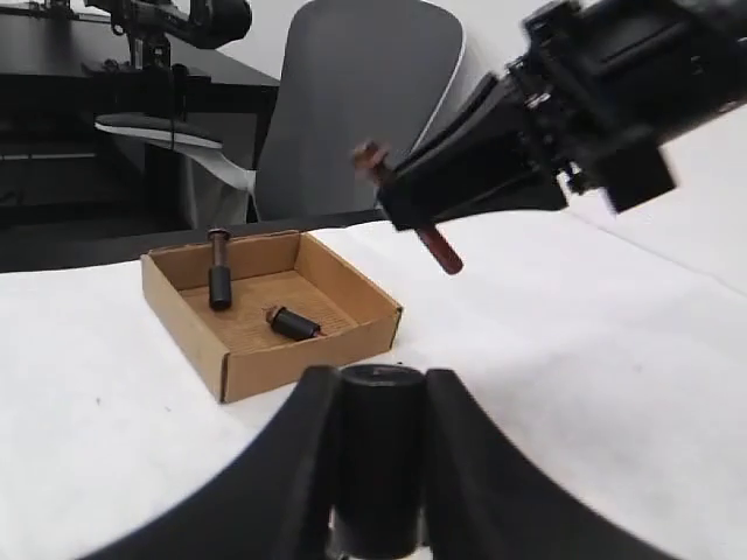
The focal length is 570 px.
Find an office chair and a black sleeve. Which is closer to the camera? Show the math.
Office chair: at (350, 105), depth ≈ 106.6 cm
Black sleeve: at (377, 456), depth ≈ 10.0 cm
Compare the depths: 10.0 < 106.6
Closer: black sleeve
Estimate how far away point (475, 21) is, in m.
0.97
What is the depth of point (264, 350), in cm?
38.2
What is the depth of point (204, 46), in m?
1.07
